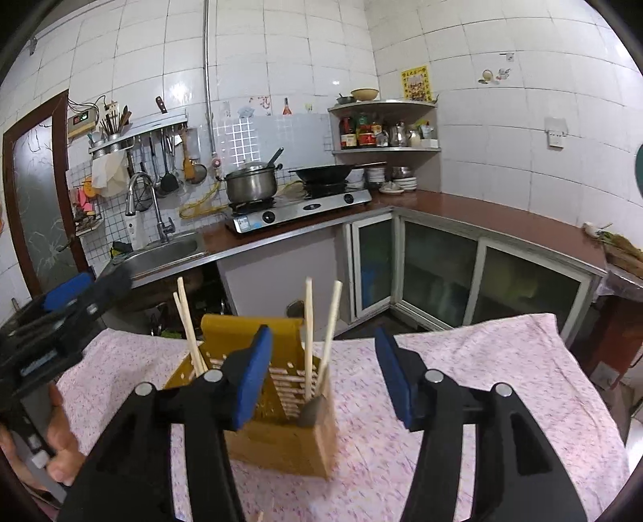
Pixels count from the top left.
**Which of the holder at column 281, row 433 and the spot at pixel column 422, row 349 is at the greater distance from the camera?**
spot at pixel column 422, row 349

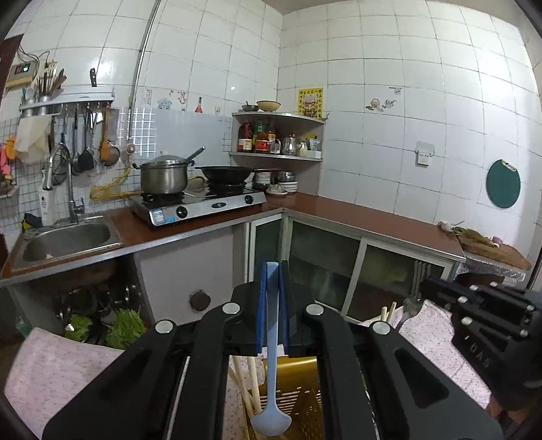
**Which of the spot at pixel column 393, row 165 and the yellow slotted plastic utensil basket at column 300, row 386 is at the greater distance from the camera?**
spot at pixel column 393, row 165

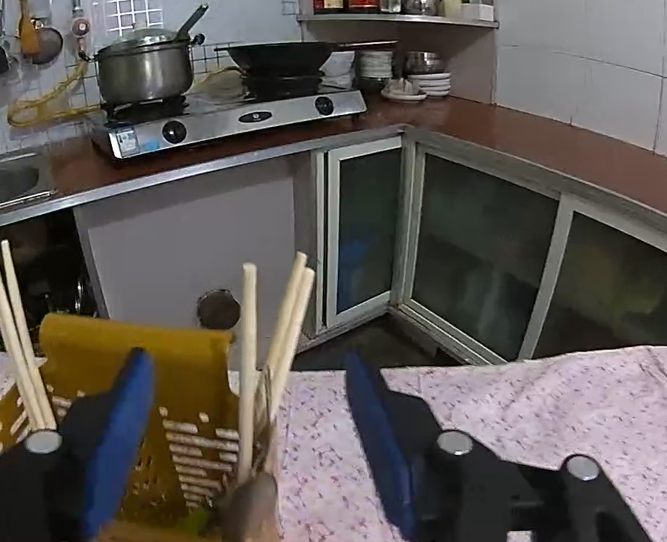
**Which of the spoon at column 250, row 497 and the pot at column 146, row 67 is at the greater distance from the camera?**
pot

